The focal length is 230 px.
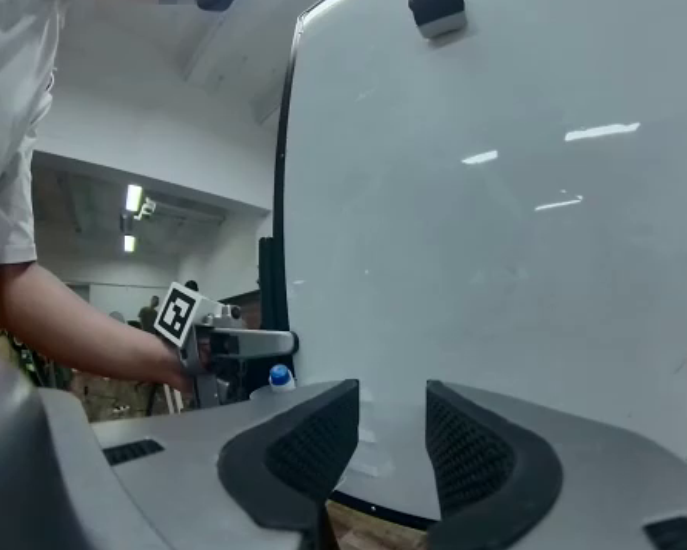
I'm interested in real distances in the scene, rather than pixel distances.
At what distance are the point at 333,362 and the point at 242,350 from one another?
0.110m

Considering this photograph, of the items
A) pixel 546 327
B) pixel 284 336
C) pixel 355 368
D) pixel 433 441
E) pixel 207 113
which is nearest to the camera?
pixel 433 441

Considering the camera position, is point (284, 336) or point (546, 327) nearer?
point (546, 327)

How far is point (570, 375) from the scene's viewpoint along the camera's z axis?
97mm

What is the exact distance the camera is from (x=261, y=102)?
227.6 centimetres

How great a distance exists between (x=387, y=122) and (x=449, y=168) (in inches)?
3.23

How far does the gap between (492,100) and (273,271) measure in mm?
278

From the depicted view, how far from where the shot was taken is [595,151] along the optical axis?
0.285 feet

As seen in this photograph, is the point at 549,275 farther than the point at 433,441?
Yes

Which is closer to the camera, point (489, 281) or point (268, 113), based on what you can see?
point (489, 281)

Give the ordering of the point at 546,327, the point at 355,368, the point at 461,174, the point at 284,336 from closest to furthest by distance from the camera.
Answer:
the point at 546,327, the point at 461,174, the point at 355,368, the point at 284,336

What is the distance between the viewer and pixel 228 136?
211.9cm

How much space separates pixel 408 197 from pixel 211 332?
26.0cm

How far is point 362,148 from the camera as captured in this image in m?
0.206

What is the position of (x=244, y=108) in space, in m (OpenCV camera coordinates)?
(-1.172, -1.805, 2.232)

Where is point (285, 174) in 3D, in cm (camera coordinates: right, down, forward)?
(-7.3, -12.0, 27.3)

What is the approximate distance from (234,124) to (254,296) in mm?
1994

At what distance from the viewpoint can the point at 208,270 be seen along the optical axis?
410.5cm

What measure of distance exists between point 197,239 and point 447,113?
17.841 ft

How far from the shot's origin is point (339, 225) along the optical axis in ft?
0.707

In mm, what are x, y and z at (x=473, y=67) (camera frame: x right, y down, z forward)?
(104, -184, 140)

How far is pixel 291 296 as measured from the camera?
9.83 inches

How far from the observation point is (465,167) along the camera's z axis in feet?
0.480
